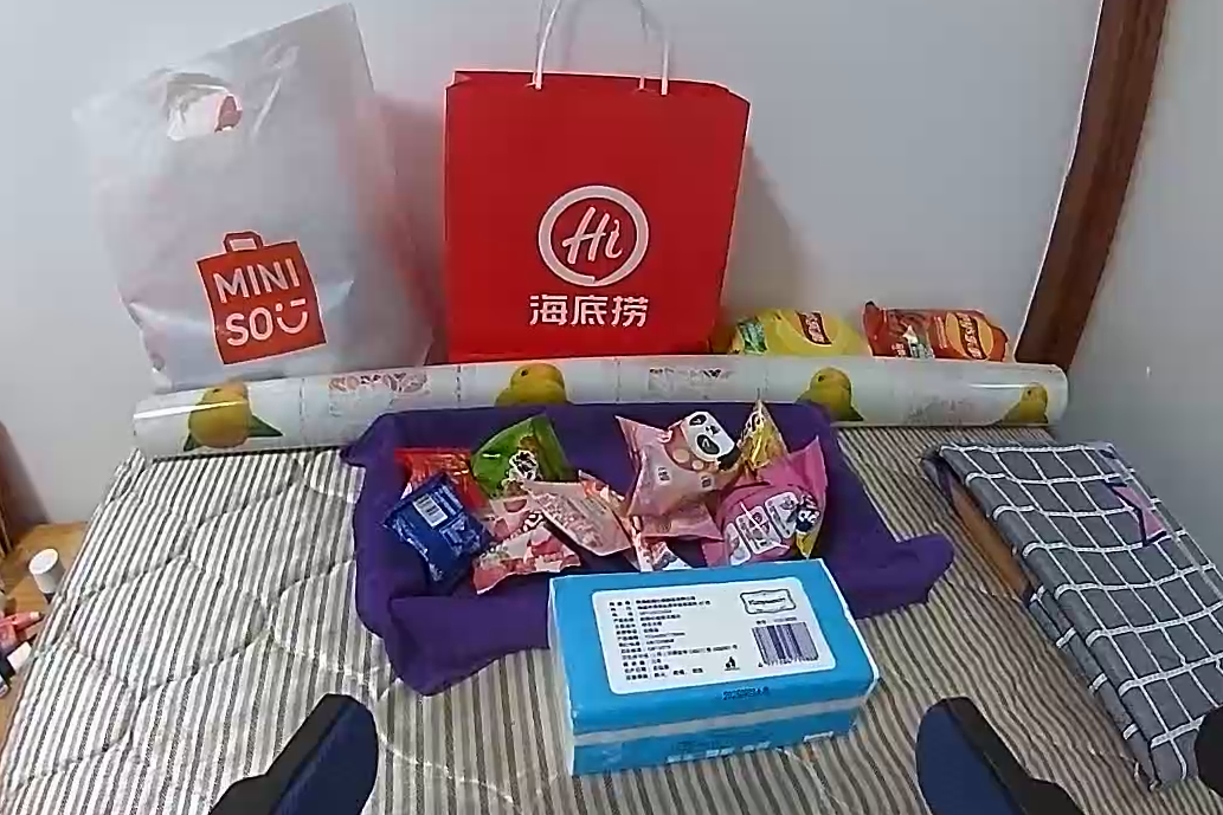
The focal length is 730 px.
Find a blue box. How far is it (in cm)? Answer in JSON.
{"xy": [748, 657], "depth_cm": 35.0}
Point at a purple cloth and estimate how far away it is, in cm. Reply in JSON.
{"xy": [438, 641], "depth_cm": 38.2}
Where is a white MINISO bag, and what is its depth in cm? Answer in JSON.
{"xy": [242, 182], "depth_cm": 40.8}
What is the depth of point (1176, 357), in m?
0.639
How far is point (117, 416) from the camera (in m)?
0.631
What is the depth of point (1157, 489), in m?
0.685
